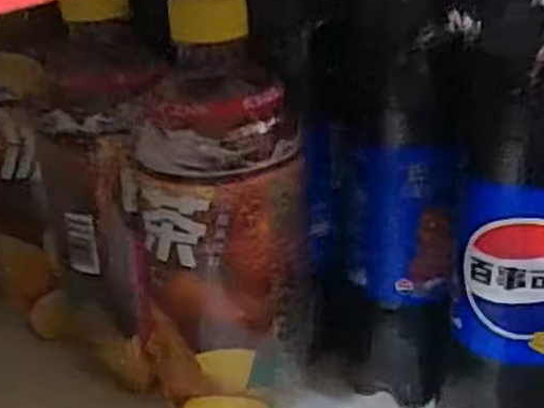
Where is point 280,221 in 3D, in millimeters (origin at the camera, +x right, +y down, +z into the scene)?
(3, 7, 319)

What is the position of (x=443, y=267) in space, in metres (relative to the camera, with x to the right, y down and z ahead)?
(0.075, 0.028, 0.348)

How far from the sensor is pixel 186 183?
11.97 inches

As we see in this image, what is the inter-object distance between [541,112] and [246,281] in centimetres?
13.0

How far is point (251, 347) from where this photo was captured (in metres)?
0.340

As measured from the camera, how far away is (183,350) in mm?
340

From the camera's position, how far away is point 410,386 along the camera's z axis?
388 millimetres

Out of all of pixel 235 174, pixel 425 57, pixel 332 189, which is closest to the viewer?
pixel 235 174

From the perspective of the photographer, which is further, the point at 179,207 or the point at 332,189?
the point at 332,189

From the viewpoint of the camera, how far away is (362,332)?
0.396m

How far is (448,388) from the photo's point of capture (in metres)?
0.356

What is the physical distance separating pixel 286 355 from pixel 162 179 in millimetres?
102

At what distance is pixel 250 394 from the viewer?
0.348m

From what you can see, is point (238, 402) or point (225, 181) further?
point (238, 402)

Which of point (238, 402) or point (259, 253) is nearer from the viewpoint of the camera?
point (259, 253)

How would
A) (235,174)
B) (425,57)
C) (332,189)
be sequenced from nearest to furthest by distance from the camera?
(235,174)
(425,57)
(332,189)

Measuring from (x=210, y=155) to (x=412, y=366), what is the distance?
0.523ft

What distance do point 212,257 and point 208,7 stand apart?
0.097m

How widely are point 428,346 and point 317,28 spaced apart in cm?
15.7

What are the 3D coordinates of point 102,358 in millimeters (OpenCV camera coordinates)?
(-88, 80, 404)

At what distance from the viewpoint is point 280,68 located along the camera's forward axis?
1.206 ft

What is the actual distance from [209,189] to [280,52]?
95mm

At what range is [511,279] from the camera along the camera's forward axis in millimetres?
305
